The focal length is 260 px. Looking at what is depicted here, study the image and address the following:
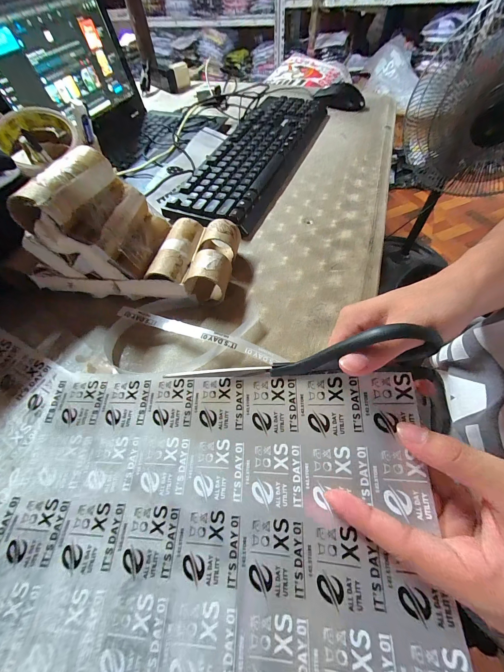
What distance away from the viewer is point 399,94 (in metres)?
2.016

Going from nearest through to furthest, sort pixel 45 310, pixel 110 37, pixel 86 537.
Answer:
1. pixel 86 537
2. pixel 45 310
3. pixel 110 37

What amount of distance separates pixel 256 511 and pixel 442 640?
0.343ft

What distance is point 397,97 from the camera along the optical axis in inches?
79.64

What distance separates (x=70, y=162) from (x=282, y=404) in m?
0.289

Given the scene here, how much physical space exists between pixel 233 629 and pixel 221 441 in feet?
0.325

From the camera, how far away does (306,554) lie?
15.4 centimetres

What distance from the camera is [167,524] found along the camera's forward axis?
17.3 cm

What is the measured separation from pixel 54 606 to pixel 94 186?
32.4 cm

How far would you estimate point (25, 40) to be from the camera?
1.318 feet

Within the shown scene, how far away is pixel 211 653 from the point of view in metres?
0.143

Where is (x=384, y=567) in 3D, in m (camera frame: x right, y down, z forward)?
(0.072, 0.125, 0.142)

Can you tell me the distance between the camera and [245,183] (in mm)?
395

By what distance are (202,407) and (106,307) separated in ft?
0.598

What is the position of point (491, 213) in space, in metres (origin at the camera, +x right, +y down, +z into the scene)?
(1.546, -0.789, 1.688)

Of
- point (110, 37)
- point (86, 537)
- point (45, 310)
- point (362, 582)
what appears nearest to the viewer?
point (362, 582)

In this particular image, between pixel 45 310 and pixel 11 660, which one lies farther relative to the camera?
pixel 45 310

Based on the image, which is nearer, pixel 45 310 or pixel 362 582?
pixel 362 582

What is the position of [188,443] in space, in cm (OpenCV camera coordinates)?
(-4.8, 8.0, 19.4)

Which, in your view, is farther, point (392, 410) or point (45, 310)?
point (45, 310)

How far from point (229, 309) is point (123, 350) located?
11.5cm

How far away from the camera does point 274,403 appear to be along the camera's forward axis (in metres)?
0.188

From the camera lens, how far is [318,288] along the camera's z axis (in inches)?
11.57
